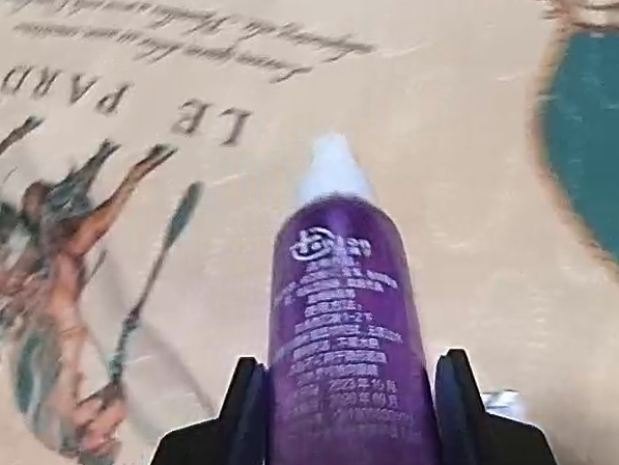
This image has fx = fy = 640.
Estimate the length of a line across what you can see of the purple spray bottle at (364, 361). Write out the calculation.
True span ≈ 2.8 cm
Edges: (271, 378), (421, 351)
Span in pixels = √((421 - 271)² + (378 - 351)²) = 152 px
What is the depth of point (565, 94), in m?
0.202
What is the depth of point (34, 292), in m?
0.181
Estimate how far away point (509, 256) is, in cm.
17.7
